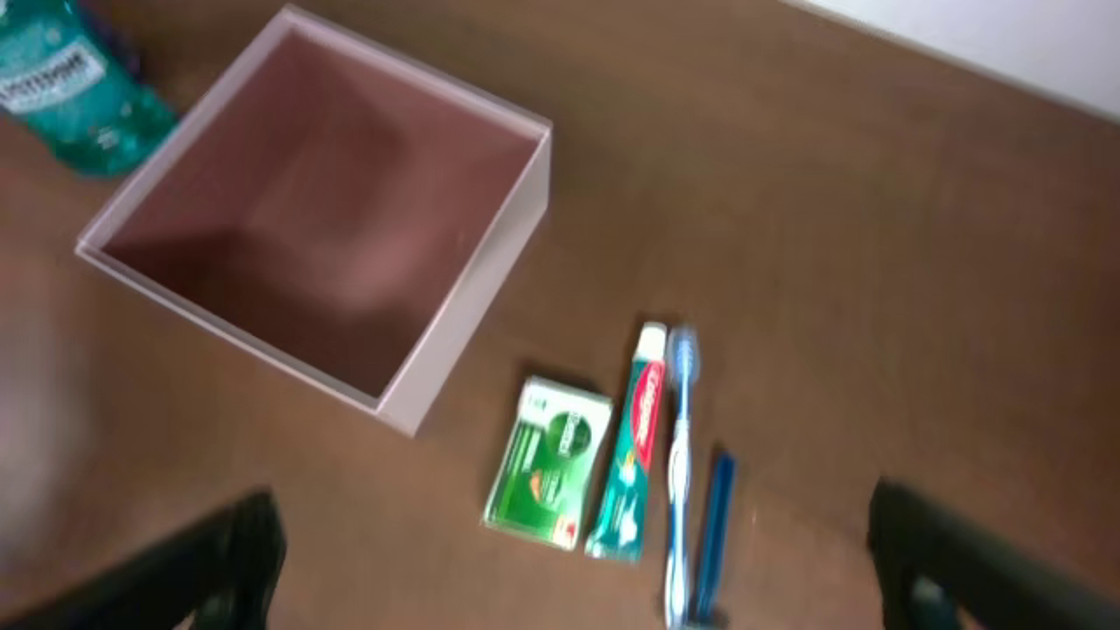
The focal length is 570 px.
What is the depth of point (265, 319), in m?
0.39
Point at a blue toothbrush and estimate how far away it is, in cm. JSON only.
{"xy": [683, 340], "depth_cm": 37.5}
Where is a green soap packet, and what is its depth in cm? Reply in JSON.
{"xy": [538, 492], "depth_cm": 33.2}
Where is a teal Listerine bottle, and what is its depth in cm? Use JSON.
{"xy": [102, 121], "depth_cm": 38.3}
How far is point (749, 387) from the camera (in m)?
0.39
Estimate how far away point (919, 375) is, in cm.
39.4
